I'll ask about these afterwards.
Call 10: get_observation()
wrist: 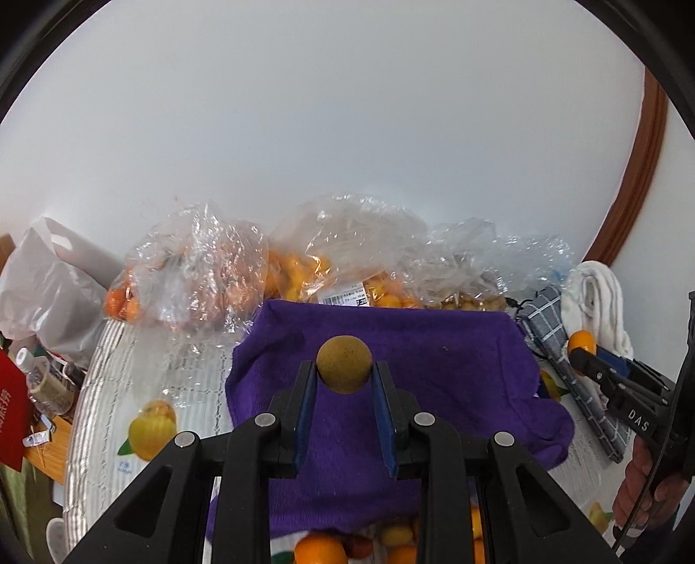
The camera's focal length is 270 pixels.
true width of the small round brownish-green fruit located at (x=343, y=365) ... 2.5 centimeters
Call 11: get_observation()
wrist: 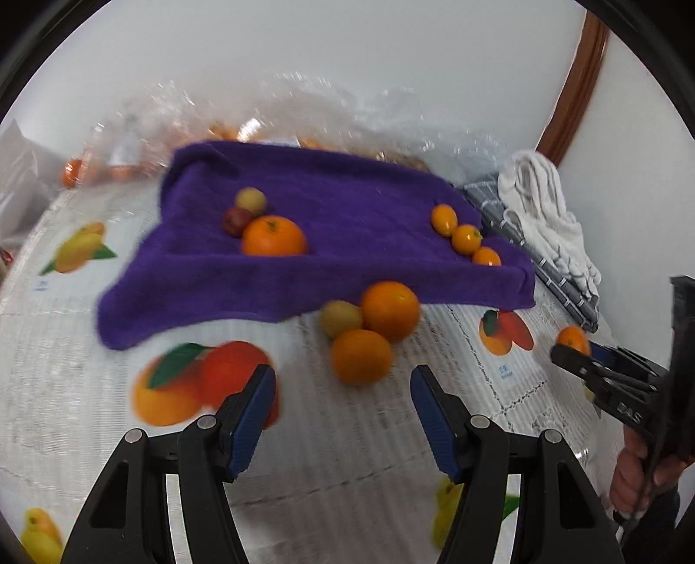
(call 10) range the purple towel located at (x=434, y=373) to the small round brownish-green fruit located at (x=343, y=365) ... 20.6 centimeters
